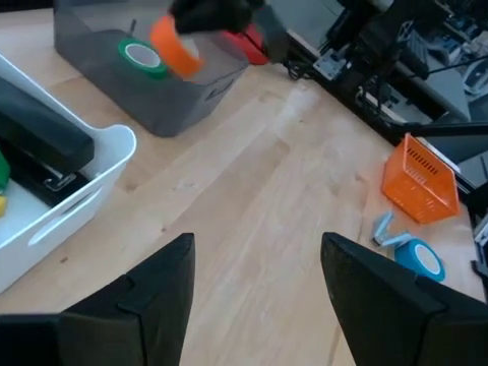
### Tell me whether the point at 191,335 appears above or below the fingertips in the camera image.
In the camera image, the point at 191,335 is below the fingertips.

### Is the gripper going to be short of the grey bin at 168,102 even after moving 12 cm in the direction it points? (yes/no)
yes

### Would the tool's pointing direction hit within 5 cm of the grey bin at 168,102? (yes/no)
no

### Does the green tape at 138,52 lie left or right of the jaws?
It's left for the green tape at 138,52.

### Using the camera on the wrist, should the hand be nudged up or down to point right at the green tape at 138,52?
That's a move up.

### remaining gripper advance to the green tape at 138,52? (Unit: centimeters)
That'd be 32.6 cm.

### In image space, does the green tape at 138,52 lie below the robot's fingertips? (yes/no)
No.

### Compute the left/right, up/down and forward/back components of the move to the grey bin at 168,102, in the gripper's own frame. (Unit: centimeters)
You'd move 6.9 cm to the left, 2.2 cm up and 23.9 cm forward.

